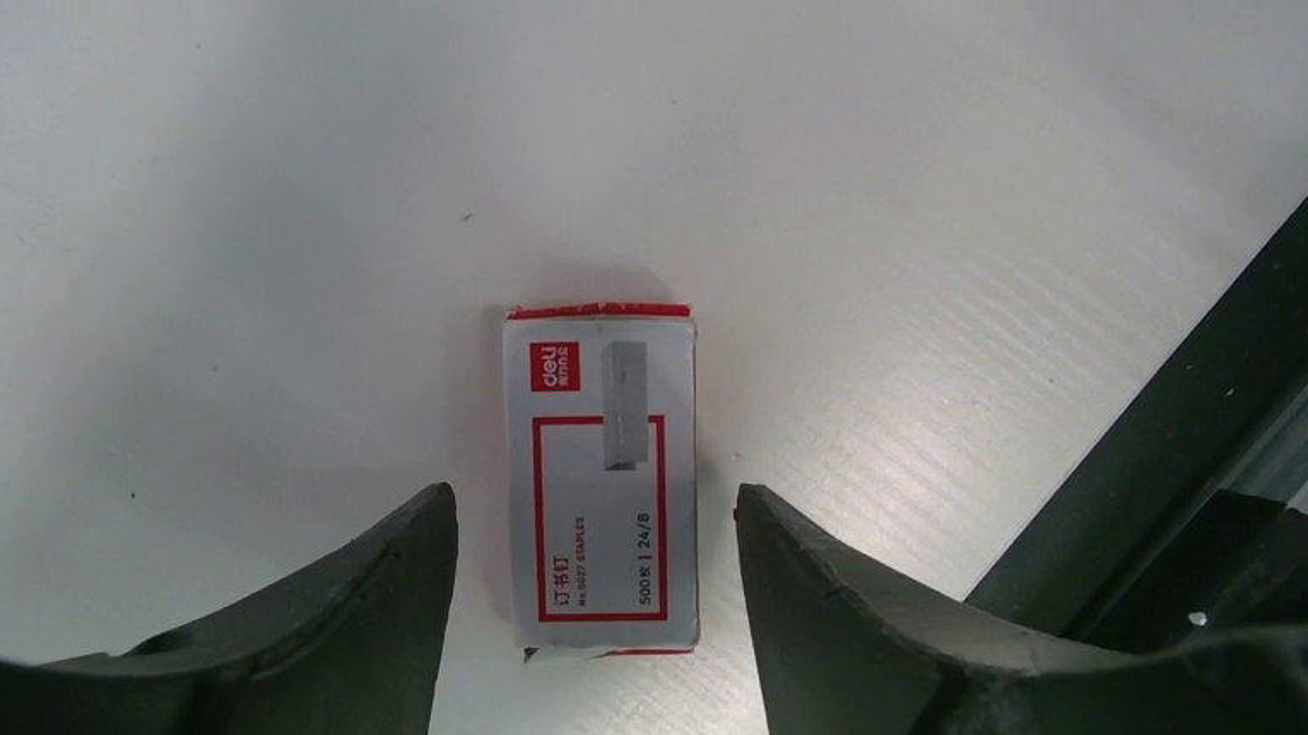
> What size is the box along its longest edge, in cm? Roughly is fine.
7 cm
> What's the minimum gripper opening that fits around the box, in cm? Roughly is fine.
4 cm
